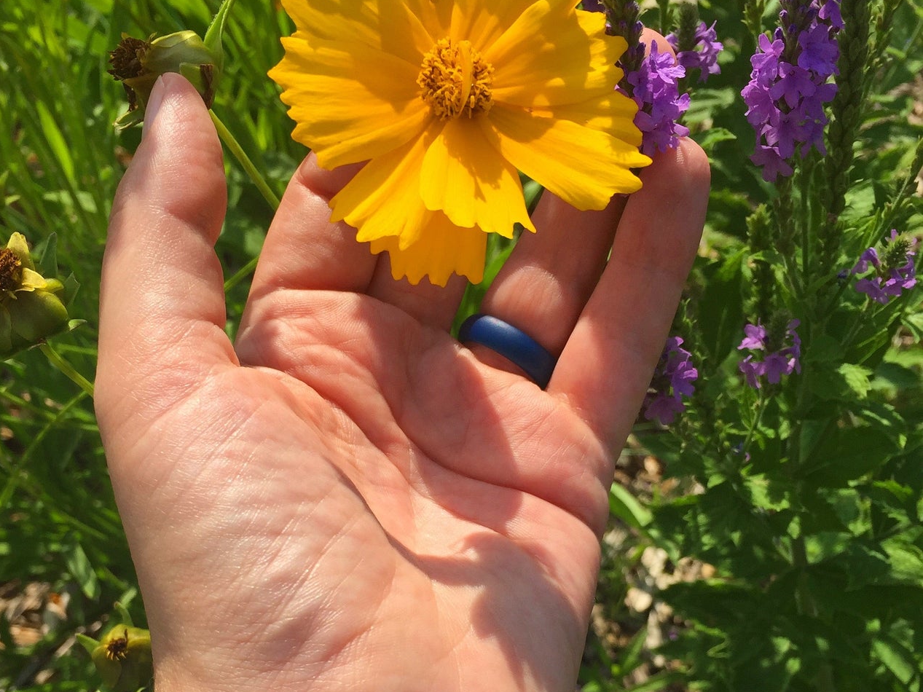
[request] Tell me if the point at (x=6, y=325) is farther away than the blue silicone ring. (yes/no)
[reply] no
[request] Quick one: depth of the yellow coreopsis flower near (x=456, y=84) in m? Leave out the unit.
[reply] 0.230
[request] Can you tell how far the point at (x=816, y=637) is from the camera in m? Leave out the unit.
[reply] 0.248
[request] i need the depth for the point at (x=586, y=379)
Use m. Leave out the unit.
[reply] 0.247
